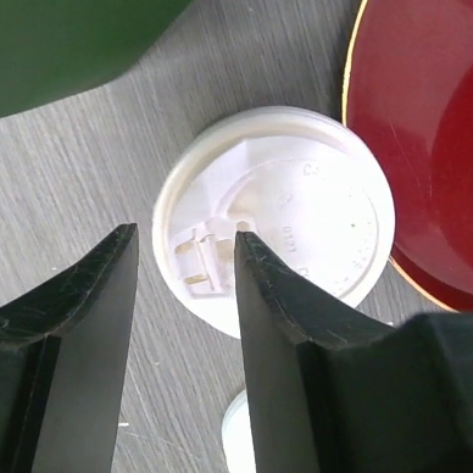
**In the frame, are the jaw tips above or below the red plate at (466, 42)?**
Below

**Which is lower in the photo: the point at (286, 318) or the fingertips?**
The point at (286, 318)

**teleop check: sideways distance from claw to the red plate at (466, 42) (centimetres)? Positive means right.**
15.6

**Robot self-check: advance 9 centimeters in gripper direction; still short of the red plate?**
Yes

